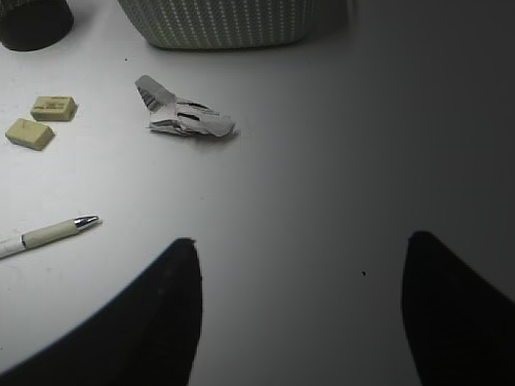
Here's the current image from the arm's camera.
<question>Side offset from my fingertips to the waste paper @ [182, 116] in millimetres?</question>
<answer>Left by 98 mm.</answer>
